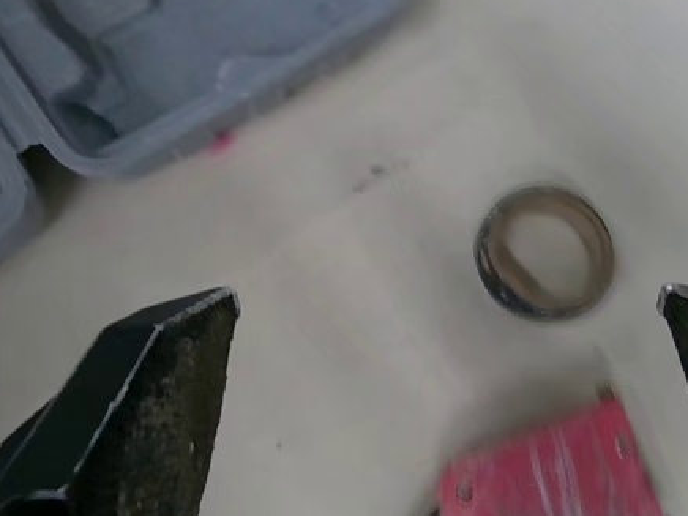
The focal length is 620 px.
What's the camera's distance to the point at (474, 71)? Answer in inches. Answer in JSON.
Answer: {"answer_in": 8.3}
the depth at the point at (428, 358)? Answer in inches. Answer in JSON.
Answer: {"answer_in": 7.4}
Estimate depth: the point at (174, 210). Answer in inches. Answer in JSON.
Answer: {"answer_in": 7.7}
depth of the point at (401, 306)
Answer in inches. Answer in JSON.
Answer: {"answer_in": 7.6}
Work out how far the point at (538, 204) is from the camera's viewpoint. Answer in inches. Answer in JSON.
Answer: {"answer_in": 7.8}
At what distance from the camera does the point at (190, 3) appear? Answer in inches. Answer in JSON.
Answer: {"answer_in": 8.2}
